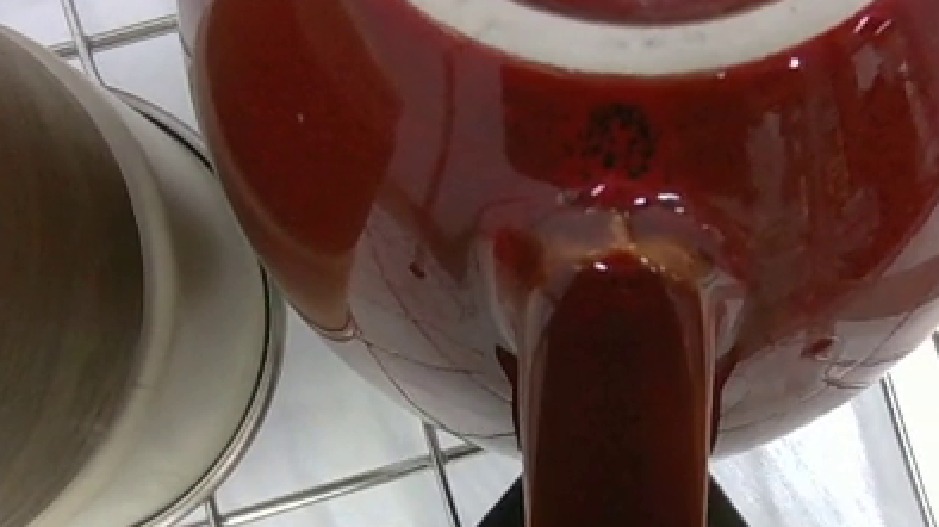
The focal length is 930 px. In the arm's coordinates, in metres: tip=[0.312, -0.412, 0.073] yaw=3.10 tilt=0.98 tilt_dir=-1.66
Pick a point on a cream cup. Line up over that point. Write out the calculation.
Cream cup: at (3, 251)
Spot straight below the gripper: (616, 490)
Error right in the picture ≈ -0.057 m
Error up in the picture ≈ 0.022 m
Picture right, in the arm's axes = (cos(yaw), sin(yaw)) = (cos(3.10), sin(3.10)) = (-0.999, 0.042)
Picture up, in the arm's axes = (-sin(yaw), cos(yaw)) = (-0.042, -0.999)
Move = error right * picture right + error up * picture up = -0.057 * (-0.999, 0.042) + 0.022 * (-0.042, -0.999) = (0.056, -0.024) m
Target = tip + move = (0.312, -0.412) + (0.056, -0.024) = (0.368, -0.436) m
Length of the move = sqrt(0.056^2 + (-0.024)^2) = 0.061 m
Lined up already (within 0.02 m)? 0.061 >= 0.02, so no
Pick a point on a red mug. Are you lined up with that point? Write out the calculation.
Red mug: at (623, 84)
Spot straight below the gripper: (616, 490)
Error right in the picture ≈ -0.004 m
Error up in the picture ≈ 0.033 m
Picture right, in the arm's axes = (cos(yaw), sin(yaw)) = (cos(3.10), sin(3.10)) = (-0.999, 0.042)
Picture up, in the arm's axes = (-sin(yaw), cos(yaw)) = (-0.042, -0.999)
Move = error right * picture right + error up * picture up = -0.004 * (-0.999, 0.042) + 0.033 * (-0.042, -0.999) = (0.003, -0.033) m
Target = tip + move = (0.312, -0.412) + (0.003, -0.033) = (0.315, -0.445) m
Length of the move = sqrt(0.003^2 + (-0.033)^2) = 0.033 m
Lined up (within 0.02 m)? 0.033 >= 0.02, so no
